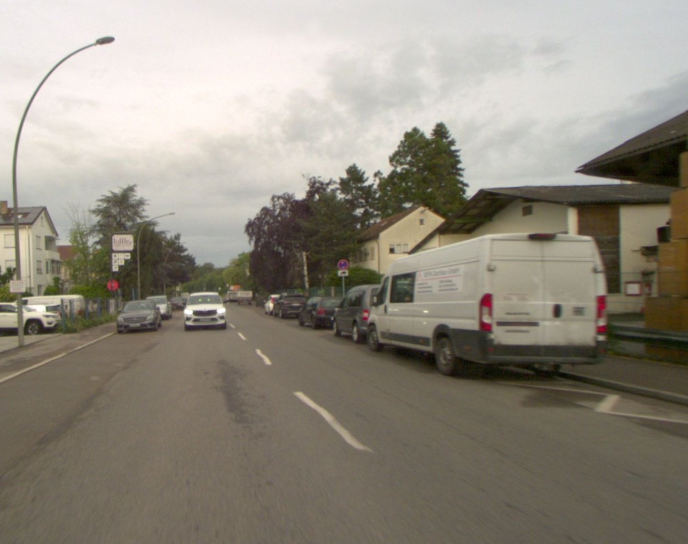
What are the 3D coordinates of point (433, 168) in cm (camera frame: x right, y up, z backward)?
(996, 1303, -7076)

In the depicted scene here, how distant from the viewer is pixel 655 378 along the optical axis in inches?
392

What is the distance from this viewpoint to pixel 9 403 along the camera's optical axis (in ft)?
23.3

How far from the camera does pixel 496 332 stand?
29.4 ft

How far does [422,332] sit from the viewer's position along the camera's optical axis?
437 inches

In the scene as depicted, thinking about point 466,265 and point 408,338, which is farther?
point 408,338

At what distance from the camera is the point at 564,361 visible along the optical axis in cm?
925

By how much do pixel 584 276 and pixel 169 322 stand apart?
2373cm

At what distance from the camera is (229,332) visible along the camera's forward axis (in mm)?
19597

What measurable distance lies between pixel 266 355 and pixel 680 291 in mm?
8308

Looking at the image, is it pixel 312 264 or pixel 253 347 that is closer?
pixel 253 347

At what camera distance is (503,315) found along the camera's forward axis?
29.7 ft

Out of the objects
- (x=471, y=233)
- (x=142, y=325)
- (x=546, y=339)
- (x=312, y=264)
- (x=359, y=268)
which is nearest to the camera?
(x=546, y=339)

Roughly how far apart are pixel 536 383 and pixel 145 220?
49681mm

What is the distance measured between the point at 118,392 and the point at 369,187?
254ft

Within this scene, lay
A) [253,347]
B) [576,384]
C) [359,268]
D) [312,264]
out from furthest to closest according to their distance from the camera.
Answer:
[312,264] > [359,268] > [253,347] > [576,384]

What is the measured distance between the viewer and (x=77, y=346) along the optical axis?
15409 mm

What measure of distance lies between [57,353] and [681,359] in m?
14.9

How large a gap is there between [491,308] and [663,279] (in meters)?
4.79

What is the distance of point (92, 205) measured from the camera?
52.3 metres

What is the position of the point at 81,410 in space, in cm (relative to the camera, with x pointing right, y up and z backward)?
(-393, -207, -670)

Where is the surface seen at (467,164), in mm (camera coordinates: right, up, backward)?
(15188, 14501, -77135)

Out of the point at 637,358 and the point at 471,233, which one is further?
the point at 471,233
